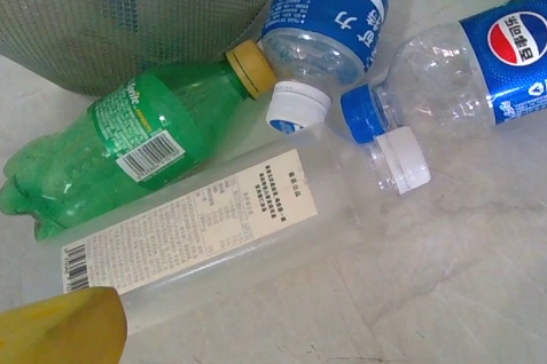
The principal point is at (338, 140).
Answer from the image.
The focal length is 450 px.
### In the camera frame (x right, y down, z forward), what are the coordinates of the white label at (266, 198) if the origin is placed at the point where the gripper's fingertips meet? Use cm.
(-3.3, -0.9, 10.7)

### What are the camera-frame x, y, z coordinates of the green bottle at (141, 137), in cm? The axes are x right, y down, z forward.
(-10.0, -0.1, 22.9)

